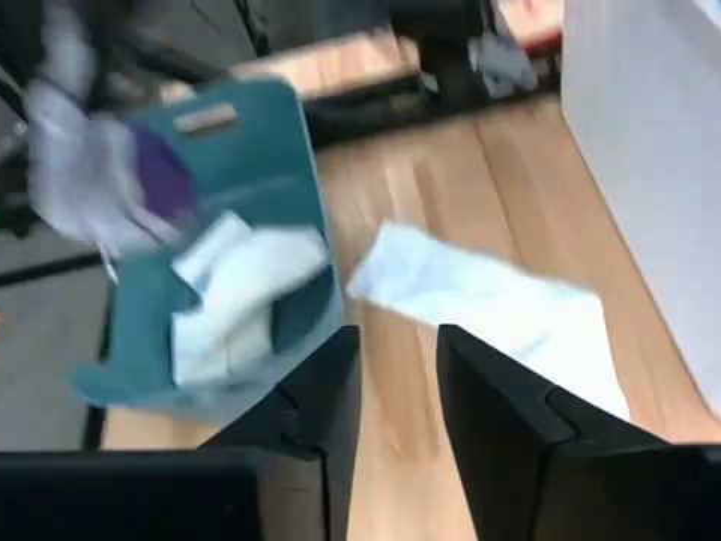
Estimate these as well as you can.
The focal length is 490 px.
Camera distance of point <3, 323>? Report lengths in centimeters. 167.6 cm
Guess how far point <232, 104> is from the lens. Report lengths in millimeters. 448 mm
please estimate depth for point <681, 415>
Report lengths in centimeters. 32.9 cm
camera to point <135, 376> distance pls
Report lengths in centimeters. 36.7 cm
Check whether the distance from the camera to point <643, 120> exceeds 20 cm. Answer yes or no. yes
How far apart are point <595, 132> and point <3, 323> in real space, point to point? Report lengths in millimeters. 1927 mm
